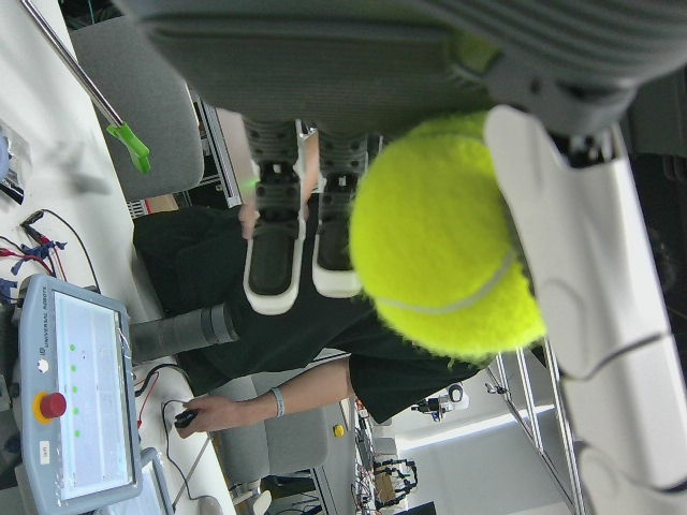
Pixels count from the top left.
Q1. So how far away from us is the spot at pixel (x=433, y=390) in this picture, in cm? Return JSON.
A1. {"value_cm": 118}

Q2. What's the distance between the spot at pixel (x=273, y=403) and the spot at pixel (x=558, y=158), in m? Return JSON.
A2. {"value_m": 1.14}

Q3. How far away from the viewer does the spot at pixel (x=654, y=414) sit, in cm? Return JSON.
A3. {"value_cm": 8}

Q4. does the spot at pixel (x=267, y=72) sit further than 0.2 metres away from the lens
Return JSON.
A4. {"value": false}

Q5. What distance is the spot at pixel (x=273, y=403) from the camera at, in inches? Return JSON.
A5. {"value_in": 45}

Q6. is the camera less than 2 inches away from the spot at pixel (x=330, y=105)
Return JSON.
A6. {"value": false}

